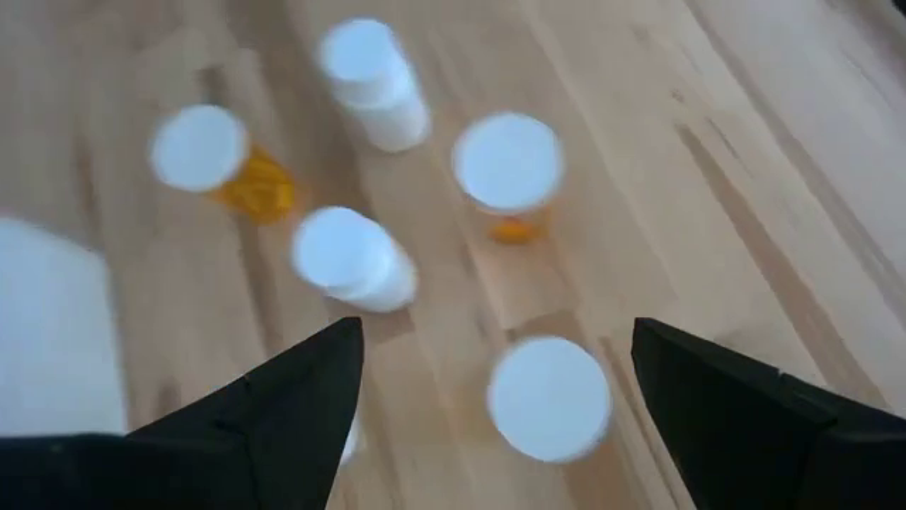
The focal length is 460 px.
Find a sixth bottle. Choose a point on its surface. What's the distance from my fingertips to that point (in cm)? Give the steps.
Where the fingertips would meet: pixel (503, 335), depth ≈ 10.9 cm
Sixth bottle: pixel (551, 397), depth ≈ 17.1 cm
Forward = object depth − fingertip depth = 17.1 − 10.9 = 6.2 cm
Right of the fingertips ≈ 2.4 cm
Down from the fingertips ≈ 3.4 cm
Total distance = √(forward² + right² + down²) = √(6.2² + 2.4² + 3.4²) = 7.5 cm
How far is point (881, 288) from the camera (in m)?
0.223
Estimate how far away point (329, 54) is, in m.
0.223
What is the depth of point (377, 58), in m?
0.219
